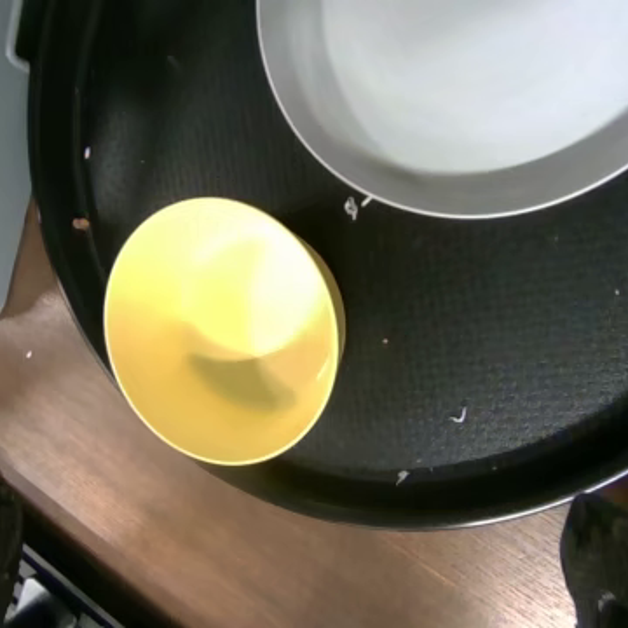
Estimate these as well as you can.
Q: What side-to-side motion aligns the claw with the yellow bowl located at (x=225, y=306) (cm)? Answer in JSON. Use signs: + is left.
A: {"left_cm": 3.4}
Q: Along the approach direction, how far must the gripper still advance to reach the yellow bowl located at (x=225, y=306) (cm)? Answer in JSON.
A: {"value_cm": 20.2}
